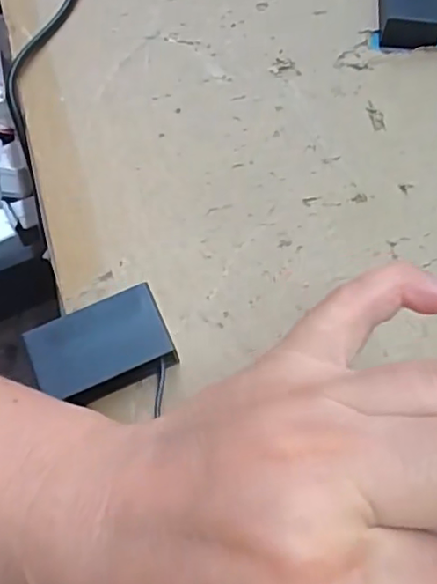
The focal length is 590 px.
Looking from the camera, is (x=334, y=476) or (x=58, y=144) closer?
(x=334, y=476)

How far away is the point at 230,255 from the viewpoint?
0.240 m

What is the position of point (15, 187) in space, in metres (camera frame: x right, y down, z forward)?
(-0.181, -0.094, 0.526)

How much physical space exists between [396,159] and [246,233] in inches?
3.04

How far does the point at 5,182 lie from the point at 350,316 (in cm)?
44.1

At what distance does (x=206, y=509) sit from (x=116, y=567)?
2.6 centimetres

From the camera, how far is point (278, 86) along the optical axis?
28.1 centimetres

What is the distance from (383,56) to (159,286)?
0.542ft

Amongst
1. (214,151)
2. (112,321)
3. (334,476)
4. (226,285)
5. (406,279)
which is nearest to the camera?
(334,476)

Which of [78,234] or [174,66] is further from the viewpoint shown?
[174,66]

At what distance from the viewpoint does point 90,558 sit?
0.134m

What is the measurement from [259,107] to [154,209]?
2.88 inches

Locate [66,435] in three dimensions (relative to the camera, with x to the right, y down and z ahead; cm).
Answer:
(-4.1, 3.8, 16.2)

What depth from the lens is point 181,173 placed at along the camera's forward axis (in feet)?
0.846

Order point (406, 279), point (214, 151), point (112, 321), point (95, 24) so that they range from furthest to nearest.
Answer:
point (95, 24) → point (214, 151) → point (112, 321) → point (406, 279)

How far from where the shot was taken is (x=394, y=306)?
16.0 centimetres

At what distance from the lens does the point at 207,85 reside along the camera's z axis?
0.280 m

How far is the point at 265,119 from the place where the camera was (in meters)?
0.272

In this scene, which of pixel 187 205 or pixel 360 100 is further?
pixel 360 100

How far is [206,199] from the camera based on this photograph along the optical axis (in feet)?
0.826

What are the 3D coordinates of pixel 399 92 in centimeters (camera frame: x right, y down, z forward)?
(8.7, -9.6, 27.8)

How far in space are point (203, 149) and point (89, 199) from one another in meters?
0.055

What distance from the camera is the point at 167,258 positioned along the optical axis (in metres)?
0.241
